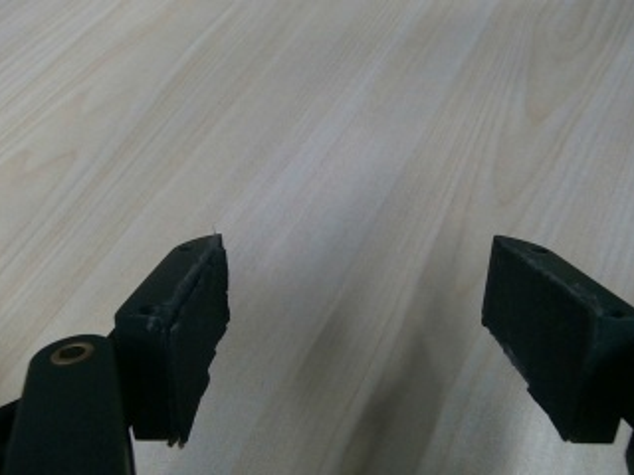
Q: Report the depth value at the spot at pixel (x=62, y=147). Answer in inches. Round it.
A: About 7 in.
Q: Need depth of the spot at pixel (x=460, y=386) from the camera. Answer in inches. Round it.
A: It's roughly 5 in from the lens.
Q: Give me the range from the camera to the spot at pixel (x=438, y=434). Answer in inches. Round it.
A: It's roughly 5 in from the lens.
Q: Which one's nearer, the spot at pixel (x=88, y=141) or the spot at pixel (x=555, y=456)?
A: The nearer one is the spot at pixel (x=555, y=456).
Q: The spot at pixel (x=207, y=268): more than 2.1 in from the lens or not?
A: yep
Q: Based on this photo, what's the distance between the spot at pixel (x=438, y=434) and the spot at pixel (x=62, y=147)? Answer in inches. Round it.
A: Roughly 7 in in a straight line.
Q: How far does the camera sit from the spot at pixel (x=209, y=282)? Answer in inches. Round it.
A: It's roughly 3 in from the lens.
